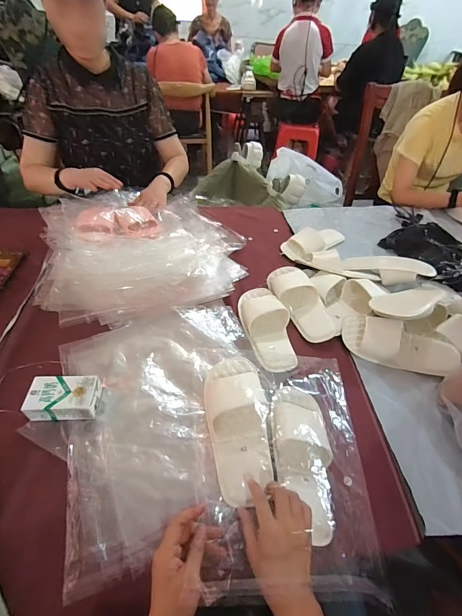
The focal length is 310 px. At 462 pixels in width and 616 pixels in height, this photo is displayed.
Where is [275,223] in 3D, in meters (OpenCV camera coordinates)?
(0.144, -0.270, 1.014)

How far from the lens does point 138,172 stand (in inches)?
42.03

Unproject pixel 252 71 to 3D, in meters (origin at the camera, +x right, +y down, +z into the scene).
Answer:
(0.152, -1.666, 2.246)

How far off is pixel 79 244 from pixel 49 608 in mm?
587

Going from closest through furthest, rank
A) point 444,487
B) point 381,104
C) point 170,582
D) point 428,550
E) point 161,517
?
point 170,582 → point 161,517 → point 444,487 → point 428,550 → point 381,104

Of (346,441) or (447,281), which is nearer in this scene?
(346,441)

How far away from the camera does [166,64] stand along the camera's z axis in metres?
1.803

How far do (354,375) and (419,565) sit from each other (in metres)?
0.672

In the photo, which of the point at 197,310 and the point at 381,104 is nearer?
the point at 197,310

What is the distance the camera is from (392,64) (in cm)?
183.2

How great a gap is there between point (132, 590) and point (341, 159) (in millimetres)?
2604

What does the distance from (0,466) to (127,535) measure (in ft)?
0.764

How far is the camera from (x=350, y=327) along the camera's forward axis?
2.284ft

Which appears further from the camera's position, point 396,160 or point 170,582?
point 396,160

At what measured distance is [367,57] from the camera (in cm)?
188.3

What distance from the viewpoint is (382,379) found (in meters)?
0.628

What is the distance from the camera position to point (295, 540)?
14.74 inches

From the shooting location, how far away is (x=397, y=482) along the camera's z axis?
0.501m

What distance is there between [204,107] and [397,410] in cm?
212.5

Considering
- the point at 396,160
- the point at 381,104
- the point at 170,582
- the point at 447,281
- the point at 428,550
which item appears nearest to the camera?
the point at 170,582

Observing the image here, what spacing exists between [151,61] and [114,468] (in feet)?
6.886

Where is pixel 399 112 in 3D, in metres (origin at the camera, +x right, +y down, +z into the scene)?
(0.696, -0.803, 1.298)

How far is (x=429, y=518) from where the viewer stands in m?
0.467
